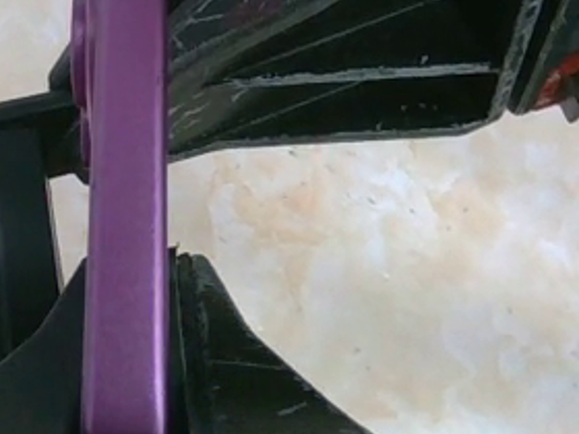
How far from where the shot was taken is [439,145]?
16.99 inches

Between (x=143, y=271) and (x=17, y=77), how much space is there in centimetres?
33.8

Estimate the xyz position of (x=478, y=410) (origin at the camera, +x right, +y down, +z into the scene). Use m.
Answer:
(0.075, 0.079, 0.389)

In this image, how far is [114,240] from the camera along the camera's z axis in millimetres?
85

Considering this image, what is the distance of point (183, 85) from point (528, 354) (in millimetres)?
292

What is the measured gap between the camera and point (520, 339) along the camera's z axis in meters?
0.406

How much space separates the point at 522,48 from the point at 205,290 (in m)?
0.060

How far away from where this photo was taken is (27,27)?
0.406 meters

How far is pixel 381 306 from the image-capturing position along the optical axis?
1.300 feet

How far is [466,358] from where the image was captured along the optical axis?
397 millimetres

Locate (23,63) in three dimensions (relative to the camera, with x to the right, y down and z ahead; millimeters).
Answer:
(-123, -71, 399)

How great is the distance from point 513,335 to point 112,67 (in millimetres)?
339

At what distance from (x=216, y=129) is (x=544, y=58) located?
0.191 feet

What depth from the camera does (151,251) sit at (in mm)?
85

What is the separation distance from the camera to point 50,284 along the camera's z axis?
15.4cm

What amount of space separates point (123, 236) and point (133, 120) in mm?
13

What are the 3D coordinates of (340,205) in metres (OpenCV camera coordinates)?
(0.021, -0.006, 0.409)

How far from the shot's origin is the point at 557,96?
0.159m
